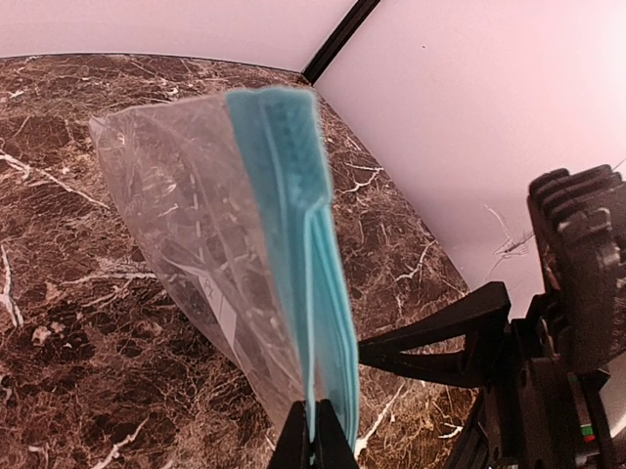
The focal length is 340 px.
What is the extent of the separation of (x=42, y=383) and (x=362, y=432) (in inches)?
11.06

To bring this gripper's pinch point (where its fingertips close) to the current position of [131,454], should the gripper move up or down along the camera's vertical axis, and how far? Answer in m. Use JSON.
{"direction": "down", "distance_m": 0.096}

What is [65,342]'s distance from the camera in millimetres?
191

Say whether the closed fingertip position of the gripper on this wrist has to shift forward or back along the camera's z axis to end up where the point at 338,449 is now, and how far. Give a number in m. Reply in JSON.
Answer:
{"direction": "back", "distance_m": 0.028}

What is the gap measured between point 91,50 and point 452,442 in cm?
74.7

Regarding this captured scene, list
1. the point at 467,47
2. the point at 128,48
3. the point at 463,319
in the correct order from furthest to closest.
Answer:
the point at 467,47 → the point at 128,48 → the point at 463,319

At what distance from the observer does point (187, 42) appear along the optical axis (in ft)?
1.624

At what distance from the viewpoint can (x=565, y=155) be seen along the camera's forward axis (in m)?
0.467

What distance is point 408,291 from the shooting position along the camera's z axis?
0.459m

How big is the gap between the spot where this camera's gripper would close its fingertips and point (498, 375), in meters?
0.115

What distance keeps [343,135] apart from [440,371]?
0.544 metres

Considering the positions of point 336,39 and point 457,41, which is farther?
point 336,39

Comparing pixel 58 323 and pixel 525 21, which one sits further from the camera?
pixel 525 21

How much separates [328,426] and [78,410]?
200mm

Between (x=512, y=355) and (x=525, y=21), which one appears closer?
(x=512, y=355)

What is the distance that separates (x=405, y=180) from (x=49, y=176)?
64.2 centimetres

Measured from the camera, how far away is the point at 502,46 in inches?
19.30

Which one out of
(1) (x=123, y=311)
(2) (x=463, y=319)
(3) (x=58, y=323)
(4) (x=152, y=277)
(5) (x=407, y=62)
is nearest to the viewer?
(2) (x=463, y=319)

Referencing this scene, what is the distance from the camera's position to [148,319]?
0.242 m

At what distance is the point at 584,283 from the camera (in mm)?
63

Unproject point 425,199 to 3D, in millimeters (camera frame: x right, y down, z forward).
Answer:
(255, -76, 673)

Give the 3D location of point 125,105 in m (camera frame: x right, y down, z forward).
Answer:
(-0.220, -0.161, 0.352)

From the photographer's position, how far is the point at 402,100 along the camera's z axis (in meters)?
0.658

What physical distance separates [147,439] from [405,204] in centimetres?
55.5

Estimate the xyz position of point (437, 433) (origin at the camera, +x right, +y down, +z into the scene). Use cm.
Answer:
(16.0, 23.8, 33.4)

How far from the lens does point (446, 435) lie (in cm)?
34.0

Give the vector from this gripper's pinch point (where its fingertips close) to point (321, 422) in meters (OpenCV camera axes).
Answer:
(0.002, -0.007, -0.016)
